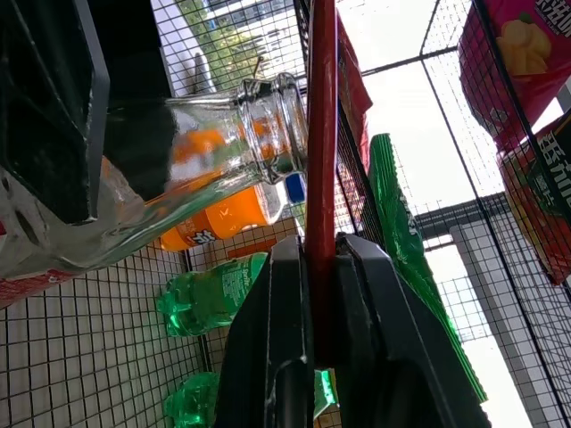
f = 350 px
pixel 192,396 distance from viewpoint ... 0.30 meters
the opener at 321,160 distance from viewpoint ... 0.08 meters
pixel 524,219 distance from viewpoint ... 0.30 meters
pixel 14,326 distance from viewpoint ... 0.19 meters
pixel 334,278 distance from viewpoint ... 0.08 meters
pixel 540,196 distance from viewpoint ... 0.27 meters
